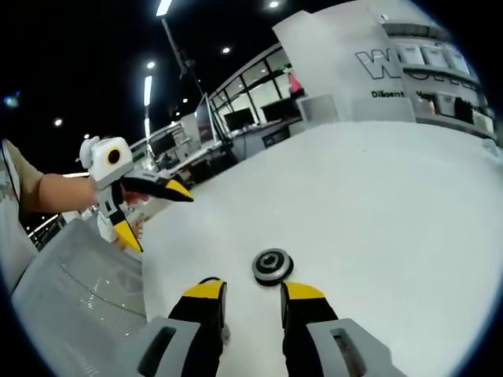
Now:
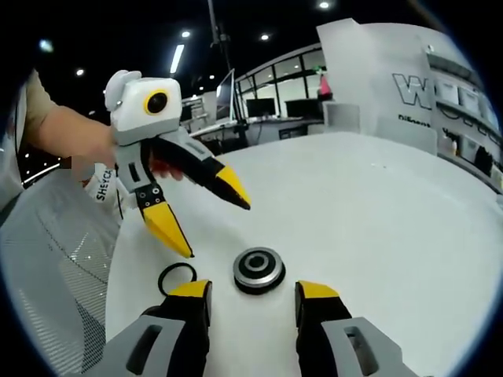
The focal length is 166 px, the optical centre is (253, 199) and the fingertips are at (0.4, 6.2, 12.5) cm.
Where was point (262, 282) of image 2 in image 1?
[276, 275]
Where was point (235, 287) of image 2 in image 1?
[255, 282]
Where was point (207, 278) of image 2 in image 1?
[223, 280]
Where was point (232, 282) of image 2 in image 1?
[253, 279]
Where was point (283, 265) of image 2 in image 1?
[290, 259]
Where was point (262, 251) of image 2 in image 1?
[272, 252]
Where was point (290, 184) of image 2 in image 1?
[284, 190]
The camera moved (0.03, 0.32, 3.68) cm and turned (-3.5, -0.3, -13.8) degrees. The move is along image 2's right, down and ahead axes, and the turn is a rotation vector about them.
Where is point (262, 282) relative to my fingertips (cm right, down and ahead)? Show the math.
Same point in image 1: (276, 275)
Lens distortion: small
With the camera's turn undone = (276, 275) rotated by (3.5, 0.3, 13.8) degrees = (259, 266)
Shift in y = 266 - 282 = -16 px
Pixels from centre = 266 - 199 = 67 px
Depth = (focal length · move down - pixels from centre · move ahead) / shift = (166 · 0.32 - 67 · 3.68) / (-16) = (53.12 - 246.56) / (-16) = -193.44 / (-16) = 12.1 cm
Right of the camera ≈ 0.8 cm
Down from the camera ≈ 6.6 cm
From the fingertips = (right, down, depth) - fingertips = (0.8, 6.6, 12.1) - (0.4, 6.2, 12.5) = (0.4, 0.4, -0.4) cm
If I closed now, would that point be between the fingertips? yes
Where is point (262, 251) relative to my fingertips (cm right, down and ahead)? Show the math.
Same point in image 1: (272, 252)
Lens distortion: small
With the camera's turn undone = (272, 252) rotated by (3.5, 0.3, 13.8) degrees = (261, 244)
Shift in y = 244 - 251 = -7 px, too small to triangulate
Estimated depth ≈ 14.2 cm
Right of the camera ≈ 0.8 cm
Down from the camera ≈ 4.6 cm
From the fingertips = (right, down, depth) - fingertips = (0.8, 4.6, 14.2) - (0.4, 6.2, 12.5) = (0.4, -1.6, 1.7) cm
If I closed now, would that point be between the fingertips? no
